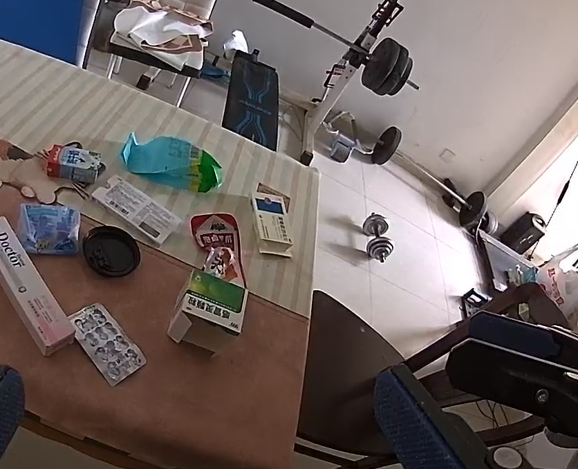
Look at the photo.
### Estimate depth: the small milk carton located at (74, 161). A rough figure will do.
Maybe 634mm.

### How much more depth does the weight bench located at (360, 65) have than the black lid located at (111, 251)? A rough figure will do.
It's 1753mm farther away.

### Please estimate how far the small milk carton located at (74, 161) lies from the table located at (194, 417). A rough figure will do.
I get 455mm.

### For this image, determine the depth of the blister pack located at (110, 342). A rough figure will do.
Approximately 516mm.

